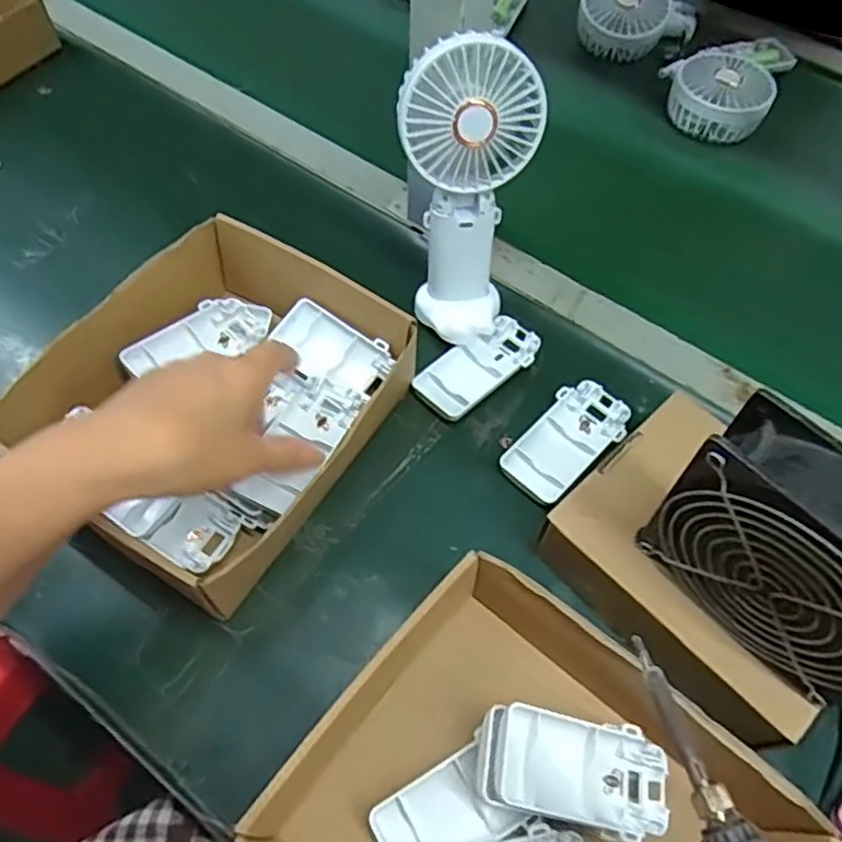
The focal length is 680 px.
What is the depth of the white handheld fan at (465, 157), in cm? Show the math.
Edge pixels: (470, 31), (470, 339)
Physical span ≈ 20.1 cm
Span in pixels = 339 - 31 = 308 px
Distance from the camera = focal length × physical span / span in pixels = 680 × 20.1 / 308 = 44.4 cm
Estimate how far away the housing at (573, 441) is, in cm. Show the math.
Edge pixels: (610, 394), (524, 492)
Physical span ≈ 8.9 cm
Span in pixels = √((610 - 524)² + (492 - 394)²) = 130 px
Distance from the camera = focal length × physical span / span in pixels = 680 × 8.9 / 130 = 46.6 cm
